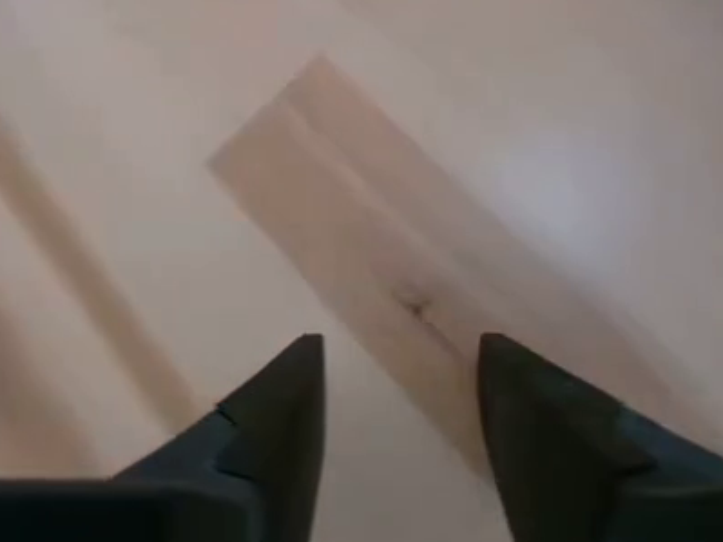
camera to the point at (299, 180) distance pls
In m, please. about 0.132 m
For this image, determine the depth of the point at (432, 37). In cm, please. about 13.4 cm
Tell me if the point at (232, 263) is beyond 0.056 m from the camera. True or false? true
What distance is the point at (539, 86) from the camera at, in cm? about 12.8 cm
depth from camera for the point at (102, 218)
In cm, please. about 13.8 cm
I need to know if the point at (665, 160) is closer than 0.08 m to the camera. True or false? false
